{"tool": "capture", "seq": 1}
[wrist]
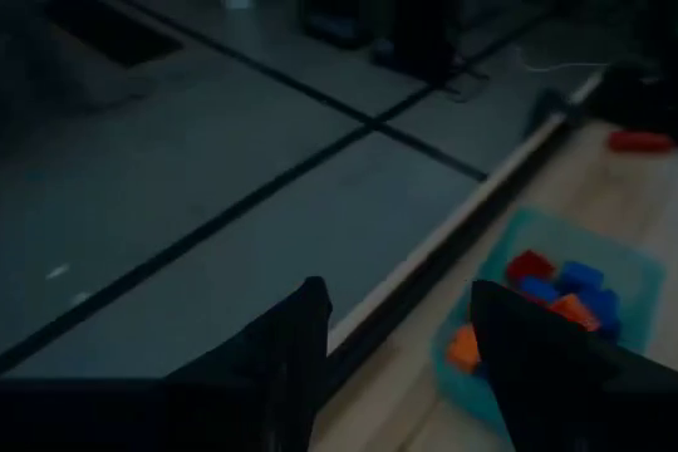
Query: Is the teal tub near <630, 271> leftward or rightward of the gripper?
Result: right
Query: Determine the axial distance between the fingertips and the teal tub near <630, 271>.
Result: 0.215 metres
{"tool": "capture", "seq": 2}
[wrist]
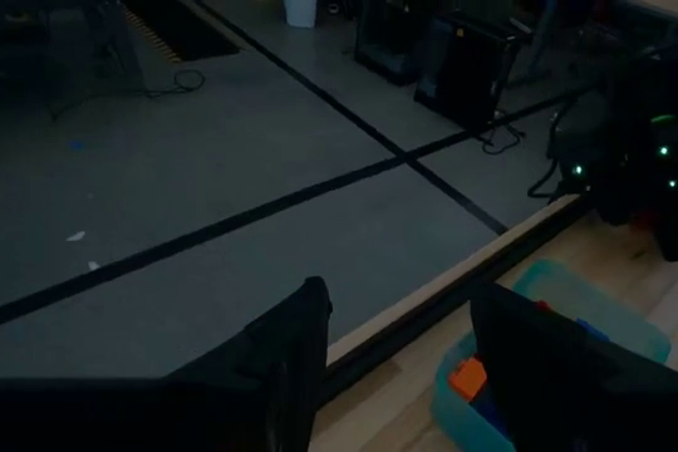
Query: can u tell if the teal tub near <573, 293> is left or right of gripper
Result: right
